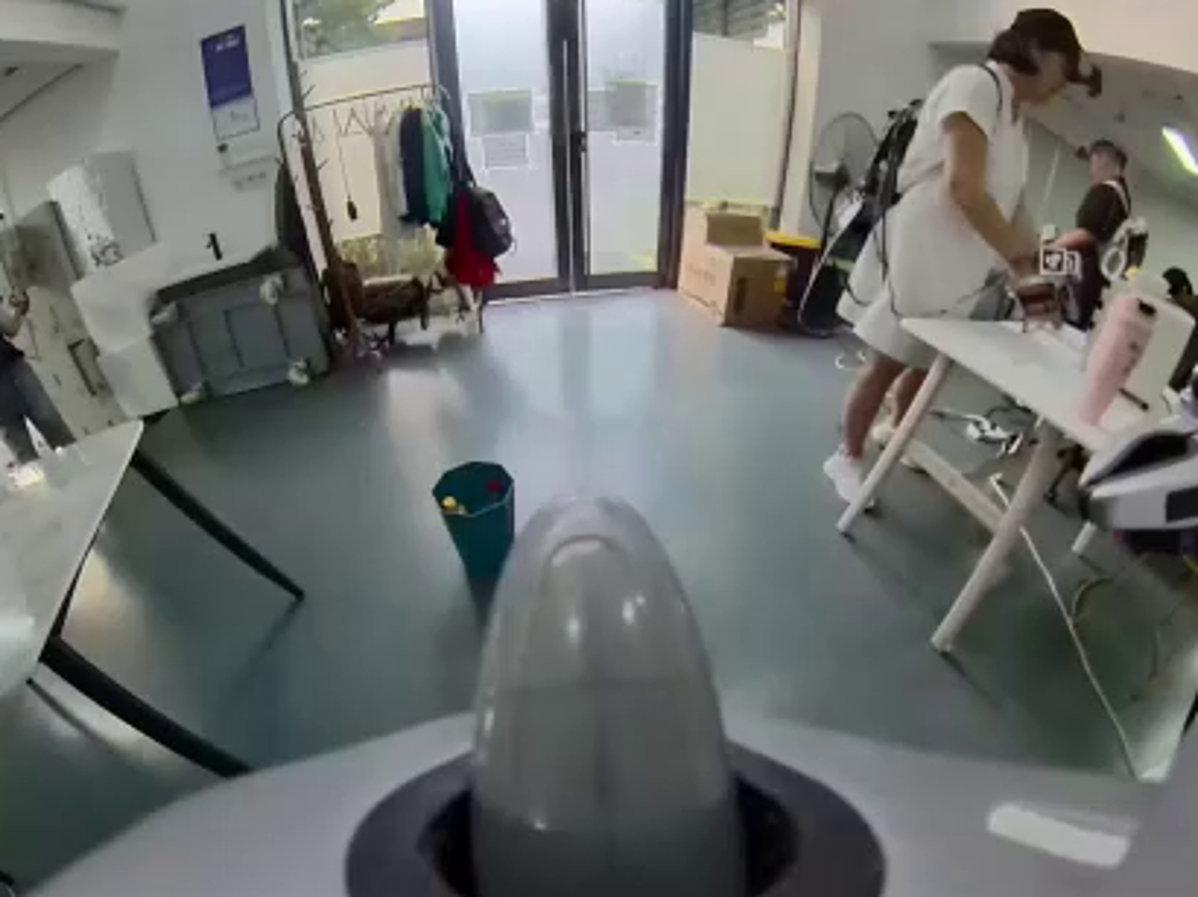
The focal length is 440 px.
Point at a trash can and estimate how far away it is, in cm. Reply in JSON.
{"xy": [474, 530], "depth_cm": 112.6}
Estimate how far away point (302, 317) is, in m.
2.15
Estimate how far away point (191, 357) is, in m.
2.06
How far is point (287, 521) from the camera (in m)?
1.45
